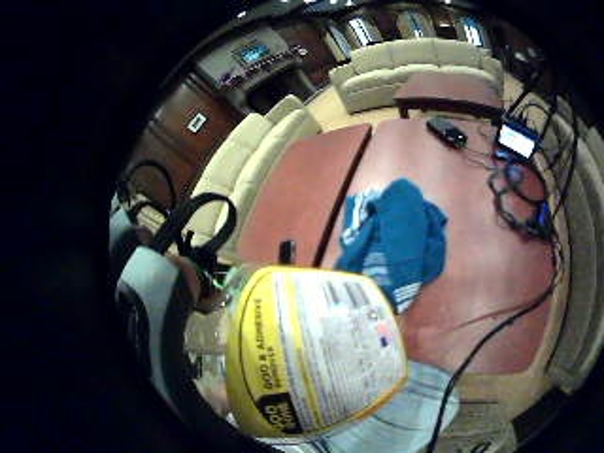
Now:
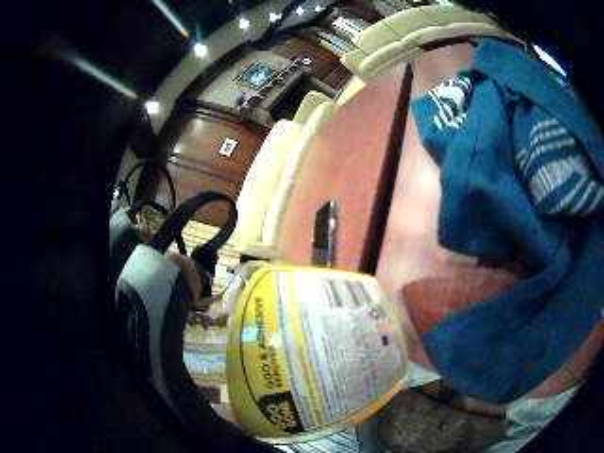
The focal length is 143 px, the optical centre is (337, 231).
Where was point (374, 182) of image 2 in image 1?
[312, 233]
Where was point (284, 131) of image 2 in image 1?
[253, 124]
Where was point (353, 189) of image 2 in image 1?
[301, 231]
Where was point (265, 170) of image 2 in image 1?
[226, 163]
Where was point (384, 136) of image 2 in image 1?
[325, 203]
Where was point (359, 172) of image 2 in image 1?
[306, 221]
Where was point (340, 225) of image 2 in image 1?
[290, 250]
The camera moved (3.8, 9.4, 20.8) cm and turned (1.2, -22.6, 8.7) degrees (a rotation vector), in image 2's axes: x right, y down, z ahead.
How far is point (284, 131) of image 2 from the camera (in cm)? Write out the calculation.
Match in image 1: (253, 124)
Lens distortion: too large to triangulate
Estimated depth ≈ 131.8 cm
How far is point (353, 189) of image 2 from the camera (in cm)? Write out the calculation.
Match in image 1: (301, 231)
Lens distortion: small
Without the rotation = (301, 231) rotated by (-1.2, 22.6, -8.7) degrees = (359, 235)
Parallax in y = 235 - 189 = 46 px
Pixels from centre = 235 - 231 = 4 px
Depth = (focal length * move down - pixels from centre * move ahead) / parallax = (143 * 9.4 - 4 * 20.8) / 46 = (1344.2 - 83.2) / 46 = 1261 / 46 = 27.4 cm
